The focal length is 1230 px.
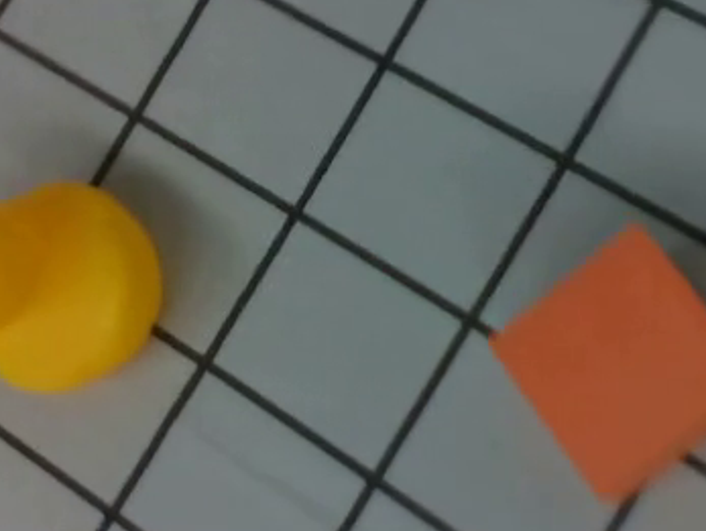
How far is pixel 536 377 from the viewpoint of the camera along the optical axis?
232 millimetres

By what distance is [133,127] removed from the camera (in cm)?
30.6

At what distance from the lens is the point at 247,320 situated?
288 mm

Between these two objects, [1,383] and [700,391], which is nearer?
[700,391]

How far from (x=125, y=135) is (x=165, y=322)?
0.05 metres

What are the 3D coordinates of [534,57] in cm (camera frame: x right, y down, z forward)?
(4.1, -4.6, 27.7)

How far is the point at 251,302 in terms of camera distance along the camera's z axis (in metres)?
0.29

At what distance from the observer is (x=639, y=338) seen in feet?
0.74

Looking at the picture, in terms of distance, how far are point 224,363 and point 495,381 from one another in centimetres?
6.5

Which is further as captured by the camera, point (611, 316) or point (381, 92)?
point (381, 92)

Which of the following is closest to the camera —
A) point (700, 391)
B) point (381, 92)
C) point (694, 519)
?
point (700, 391)

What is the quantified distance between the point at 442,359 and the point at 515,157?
48 mm

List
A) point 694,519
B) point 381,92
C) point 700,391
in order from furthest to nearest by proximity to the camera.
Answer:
point 381,92 > point 694,519 > point 700,391

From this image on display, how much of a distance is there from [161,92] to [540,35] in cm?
9.2

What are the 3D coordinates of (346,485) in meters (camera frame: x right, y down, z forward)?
(-0.001, 0.049, 0.272)

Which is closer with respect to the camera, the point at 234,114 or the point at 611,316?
the point at 611,316

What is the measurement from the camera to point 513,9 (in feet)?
0.92

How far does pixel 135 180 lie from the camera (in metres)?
0.30

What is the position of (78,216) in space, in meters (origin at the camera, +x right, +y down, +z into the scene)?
(-0.061, -0.011, 0.281)

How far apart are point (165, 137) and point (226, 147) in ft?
0.05

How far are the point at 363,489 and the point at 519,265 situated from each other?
0.199ft

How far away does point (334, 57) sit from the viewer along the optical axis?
0.958ft

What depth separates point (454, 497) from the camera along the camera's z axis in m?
0.26
